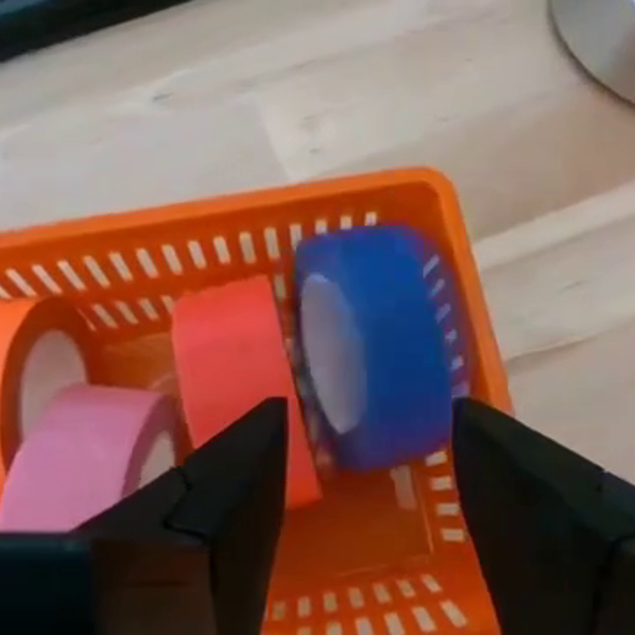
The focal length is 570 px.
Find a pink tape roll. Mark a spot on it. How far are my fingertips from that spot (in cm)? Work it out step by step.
Where the fingertips would meet: pixel (368, 423), depth ≈ 11.0 cm
Pink tape roll: pixel (101, 443), depth ≈ 12.6 cm
Forward = object depth − fingertip depth = 12.6 − 11.0 = 1.6 cm
Right of the fingertips ≈ -5.8 cm
Down from the fingertips ≈ 0.8 cm
Distance = √(forward² + right² + down²) = √(1.6² + (-5.8)² + 0.8²) = 6.1 cm
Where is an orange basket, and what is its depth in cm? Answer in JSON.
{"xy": [374, 574], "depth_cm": 16.8}
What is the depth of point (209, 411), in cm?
12.7
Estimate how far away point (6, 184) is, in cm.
20.9
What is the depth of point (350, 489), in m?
0.176
